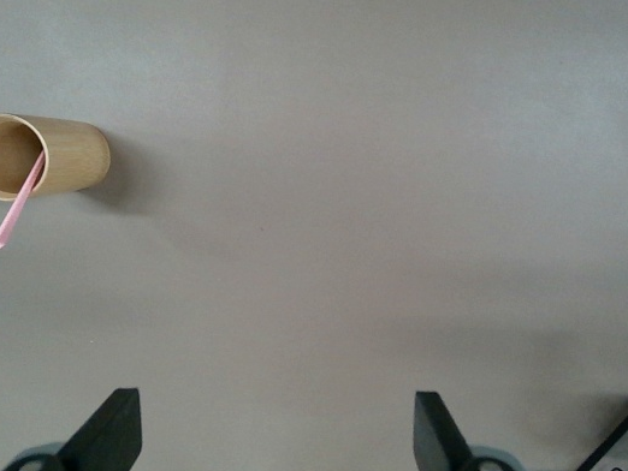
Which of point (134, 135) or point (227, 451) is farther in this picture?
point (227, 451)

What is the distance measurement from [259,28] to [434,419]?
486 millimetres

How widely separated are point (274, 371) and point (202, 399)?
103 mm

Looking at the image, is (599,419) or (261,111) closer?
(261,111)

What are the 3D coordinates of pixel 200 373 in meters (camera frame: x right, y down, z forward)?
(-0.145, 0.176, 0.595)

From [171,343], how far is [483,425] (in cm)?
41.3

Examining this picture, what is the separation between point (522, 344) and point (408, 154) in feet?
0.906

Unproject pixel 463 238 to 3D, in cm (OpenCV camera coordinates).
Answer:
(17.8, 0.3, 55.2)

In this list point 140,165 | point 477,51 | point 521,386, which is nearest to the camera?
point 477,51

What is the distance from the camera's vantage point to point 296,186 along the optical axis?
1.790ft

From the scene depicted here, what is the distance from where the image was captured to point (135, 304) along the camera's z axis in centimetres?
57.9

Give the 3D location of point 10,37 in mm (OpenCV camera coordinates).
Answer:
(-345, -225, 522)

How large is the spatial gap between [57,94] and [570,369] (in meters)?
0.703

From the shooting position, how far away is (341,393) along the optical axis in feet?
1.950

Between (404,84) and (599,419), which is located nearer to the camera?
(404,84)

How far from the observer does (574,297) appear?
562mm

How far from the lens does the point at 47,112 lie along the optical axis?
1.761 ft

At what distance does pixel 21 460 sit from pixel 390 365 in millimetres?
519

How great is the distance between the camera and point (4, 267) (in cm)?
57.5

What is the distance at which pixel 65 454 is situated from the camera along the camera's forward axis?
11.4 centimetres

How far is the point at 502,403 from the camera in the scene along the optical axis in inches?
23.27

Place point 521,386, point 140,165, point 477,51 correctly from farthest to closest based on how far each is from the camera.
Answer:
point 521,386 → point 140,165 → point 477,51

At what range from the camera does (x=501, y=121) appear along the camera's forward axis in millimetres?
526
